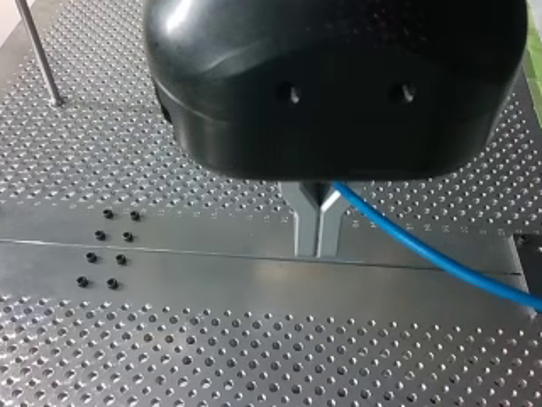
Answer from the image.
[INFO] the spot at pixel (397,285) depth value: 0.520m.
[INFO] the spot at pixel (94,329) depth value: 0.484m.
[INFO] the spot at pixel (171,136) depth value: 0.670m.
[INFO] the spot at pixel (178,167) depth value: 0.632m.
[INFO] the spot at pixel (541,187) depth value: 0.614m.
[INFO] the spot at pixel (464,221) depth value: 0.578m.
